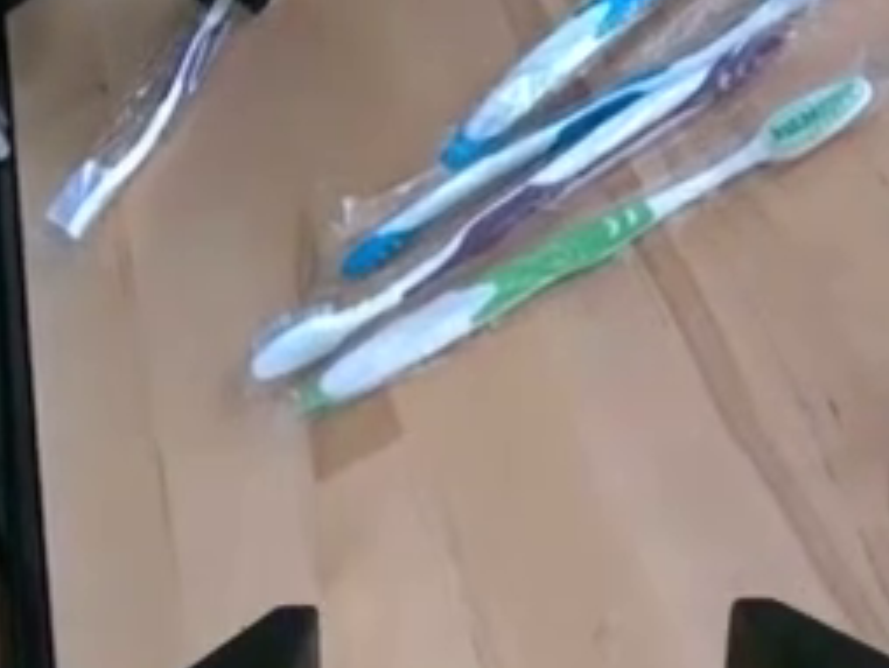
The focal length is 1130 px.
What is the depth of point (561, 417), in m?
0.32
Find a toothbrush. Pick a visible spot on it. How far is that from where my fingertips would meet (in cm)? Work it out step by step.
Where the fingertips would meet: at (544, 639), depth ~ 10.9 cm
Toothbrush: at (806, 120), depth ~ 31.1 cm
Forward = object depth - fingertip depth = 31.1 - 10.9 = 20.2 cm
Right of the fingertips ~ 9.2 cm
Down from the fingertips ~ -10.8 cm
Total distance = sqrt(forward**2 + right**2 + down**2) = sqrt(20.2**2 + 9.2**2 + (-10.8)**2) = 24.7 cm
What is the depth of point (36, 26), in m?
0.56
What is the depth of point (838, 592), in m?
0.26
